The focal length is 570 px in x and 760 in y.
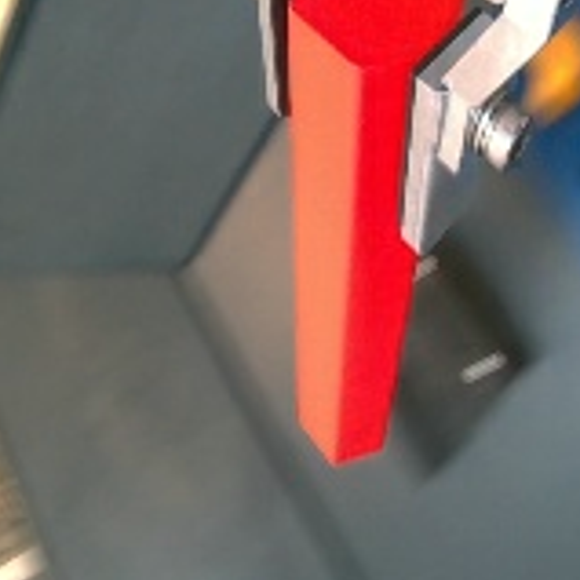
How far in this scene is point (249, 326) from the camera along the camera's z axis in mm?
562

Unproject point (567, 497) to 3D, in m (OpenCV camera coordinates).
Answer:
(0.204, 0.115, 0.407)

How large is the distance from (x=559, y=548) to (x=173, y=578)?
316 mm

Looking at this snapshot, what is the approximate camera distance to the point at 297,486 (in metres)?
0.534

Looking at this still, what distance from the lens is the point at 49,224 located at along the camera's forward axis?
57.8 centimetres

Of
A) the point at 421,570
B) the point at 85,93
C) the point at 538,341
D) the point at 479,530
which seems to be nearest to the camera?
the point at 538,341

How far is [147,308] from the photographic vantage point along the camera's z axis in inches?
23.17

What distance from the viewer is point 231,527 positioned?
0.519 metres

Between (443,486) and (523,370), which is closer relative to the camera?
(523,370)

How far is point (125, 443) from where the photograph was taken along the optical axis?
54.3cm

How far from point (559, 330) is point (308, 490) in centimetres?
25.2

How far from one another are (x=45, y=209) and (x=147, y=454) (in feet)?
0.673

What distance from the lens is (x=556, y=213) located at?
0.399 metres

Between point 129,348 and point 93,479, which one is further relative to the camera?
point 129,348

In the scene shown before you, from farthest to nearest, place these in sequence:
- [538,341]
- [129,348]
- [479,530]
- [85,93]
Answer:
[129,348], [85,93], [479,530], [538,341]

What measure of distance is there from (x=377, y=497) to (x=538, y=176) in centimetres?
24.2

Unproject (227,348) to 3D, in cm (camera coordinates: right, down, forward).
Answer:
(-6.1, 4.3, 57.8)

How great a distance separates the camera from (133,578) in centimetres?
50.6

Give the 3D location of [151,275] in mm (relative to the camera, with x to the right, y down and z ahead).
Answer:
(-142, -12, 602)

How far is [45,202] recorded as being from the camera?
566mm

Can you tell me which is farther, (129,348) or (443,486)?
(129,348)

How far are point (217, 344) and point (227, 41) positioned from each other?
219 mm

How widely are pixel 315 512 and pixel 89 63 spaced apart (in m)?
0.362
